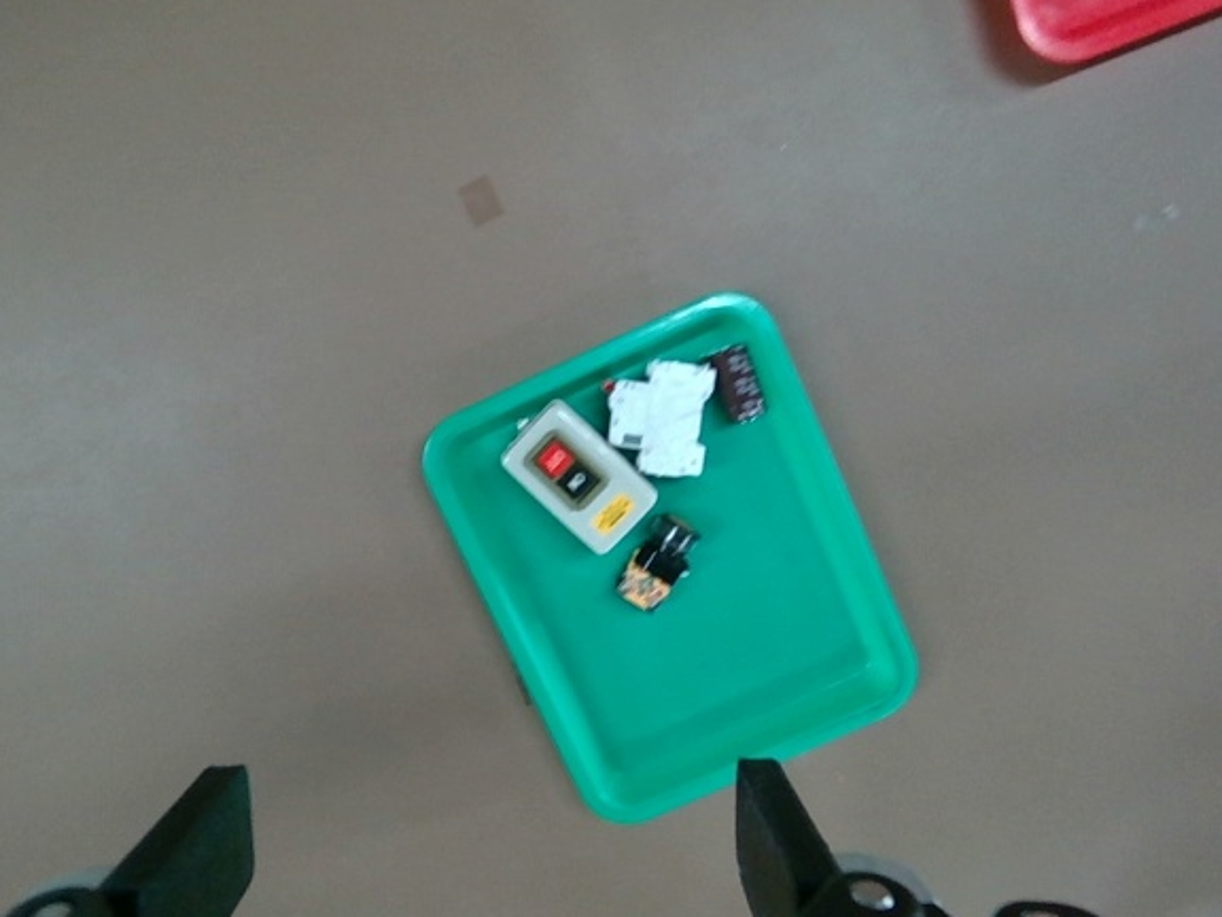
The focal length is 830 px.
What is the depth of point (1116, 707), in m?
0.622
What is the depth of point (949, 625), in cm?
61.4
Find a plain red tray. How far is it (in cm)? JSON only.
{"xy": [1083, 7], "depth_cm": 55.8}
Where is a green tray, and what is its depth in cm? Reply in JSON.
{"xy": [777, 650], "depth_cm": 61.4}
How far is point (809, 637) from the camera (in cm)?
61.2
